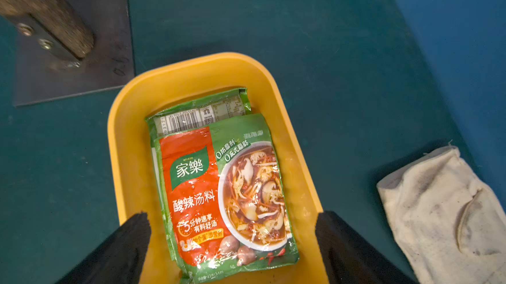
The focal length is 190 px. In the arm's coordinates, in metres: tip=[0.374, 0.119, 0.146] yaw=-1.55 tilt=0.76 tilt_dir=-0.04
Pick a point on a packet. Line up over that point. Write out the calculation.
Packet: at (224, 211)
Where the gripper would land: (224, 202)
Error right in the picture ≈ 0.001 m
Error up in the picture ≈ -0.008 m
Picture right, in the arm's axes = (cos(yaw), sin(yaw)) = (cos(-1.55), sin(-1.55)) = (0.021, -1.000)
Picture up, in the arm's axes = (-sin(yaw), cos(yaw)) = (1.000, 0.021)
Move = error right · picture right + error up · picture up = 0.001 · (0.021, -1.000) + (-0.008) · (1.000, 0.021) = (-0.008, -0.001) m
Target = tip + move = (0.374, 0.119) + (-0.008, -0.001) = (0.366, 0.118) m
Length of the move = √((-0.008)² + (-0.001)²) = 0.008 m
Lined up to begin with (within 0.02 m)? 0.008 < 0.02, so yes
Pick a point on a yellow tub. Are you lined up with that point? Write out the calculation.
Yellow tub: at (166, 85)
Where the gripper would land: (224, 202)
Error right in the picture ≈ -0.064 m
Error up in the picture ≈ 0.108 m
Picture right, in the arm's axes = (cos(yaw), sin(yaw)) = (cos(-1.55), sin(-1.55)) = (0.021, -1.000)
Picture up, in the arm's axes = (-sin(yaw), cos(yaw)) = (1.000, 0.021)
Move = error right · picture right + error up · picture up = -0.064 · (0.021, -1.000) + 0.108 · (1.000, 0.021) = (0.107, 0.066) m
Target = tip + move = (0.374, 0.119) + (0.107, 0.066) = (0.481, 0.185) m
Length of the move = √(0.107² + 0.066²) = 0.126 m
Lined up (within 0.02 m)? 0.126 ≥ 0.02, so no
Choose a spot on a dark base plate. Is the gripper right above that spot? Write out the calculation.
Dark base plate: at (45, 80)
Where the gripper would land: (224, 202)
Error right in the picture ≈ -0.229 m
Error up in the picture ≈ 0.129 m
Picture right, in the arm's axes = (cos(yaw), sin(yaw)) = (cos(-1.55), sin(-1.55)) = (0.021, -1.000)
Picture up, in the arm's axes = (-sin(yaw), cos(yaw)) = (1.000, 0.021)
Move = error right · picture right + error up · picture up = -0.229 · (0.021, -1.000) + 0.129 · (1.000, 0.021) = (0.124, 0.232) m
Target = tip + move = (0.374, 0.119) + (0.124, 0.232) = (0.498, 0.351) m
Length of the move = √(0.124² + 0.232²) = 0.263 m
Lined up (within 0.02 m)? 0.263 ≥ 0.02, so no
